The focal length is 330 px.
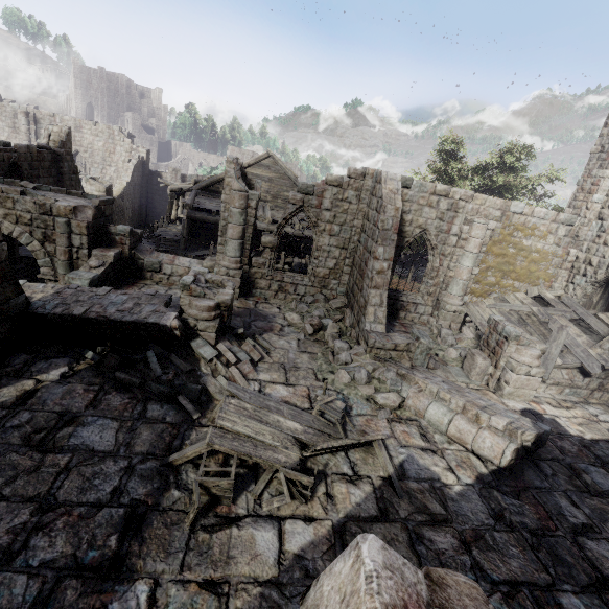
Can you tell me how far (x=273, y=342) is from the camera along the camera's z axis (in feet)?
36.7

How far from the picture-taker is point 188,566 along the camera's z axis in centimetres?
470

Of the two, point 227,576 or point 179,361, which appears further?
point 179,361

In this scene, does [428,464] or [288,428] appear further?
[428,464]

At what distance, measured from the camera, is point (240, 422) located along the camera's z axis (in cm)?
633

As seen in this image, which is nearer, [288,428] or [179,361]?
[288,428]

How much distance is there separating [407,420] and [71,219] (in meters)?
13.0

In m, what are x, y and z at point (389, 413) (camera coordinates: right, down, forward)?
(2.22, 2.84, 8.77)

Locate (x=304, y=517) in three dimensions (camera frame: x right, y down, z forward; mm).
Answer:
(4, 3601, 5699)

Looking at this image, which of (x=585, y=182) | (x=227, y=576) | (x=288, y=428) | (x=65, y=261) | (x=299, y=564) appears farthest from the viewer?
(x=585, y=182)

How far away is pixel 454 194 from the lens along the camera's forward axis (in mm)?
13728

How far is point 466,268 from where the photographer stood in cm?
1440

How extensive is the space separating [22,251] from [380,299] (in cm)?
1778

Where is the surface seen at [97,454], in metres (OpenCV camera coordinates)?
(-3.70, 2.69, 6.06)

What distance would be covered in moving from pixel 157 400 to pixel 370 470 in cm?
489

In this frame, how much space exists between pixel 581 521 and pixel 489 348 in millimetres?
5476

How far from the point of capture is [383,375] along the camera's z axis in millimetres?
9819

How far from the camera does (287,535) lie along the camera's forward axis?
211 inches

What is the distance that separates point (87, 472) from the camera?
18.7 ft

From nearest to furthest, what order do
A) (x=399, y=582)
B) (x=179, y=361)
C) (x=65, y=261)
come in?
(x=399, y=582) → (x=179, y=361) → (x=65, y=261)

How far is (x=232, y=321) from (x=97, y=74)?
96.4m

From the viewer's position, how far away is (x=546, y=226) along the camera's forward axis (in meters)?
14.5

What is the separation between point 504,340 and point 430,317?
4.99m
